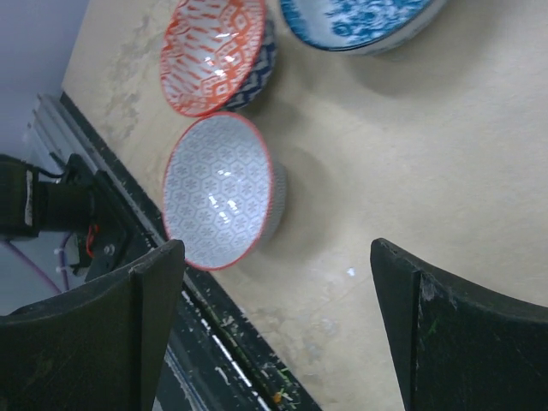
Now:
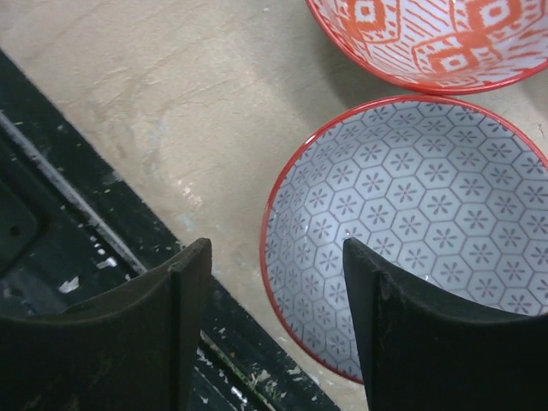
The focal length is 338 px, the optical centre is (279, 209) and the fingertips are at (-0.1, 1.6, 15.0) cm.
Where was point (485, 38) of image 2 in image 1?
[234, 73]
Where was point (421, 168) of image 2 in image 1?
[237, 154]
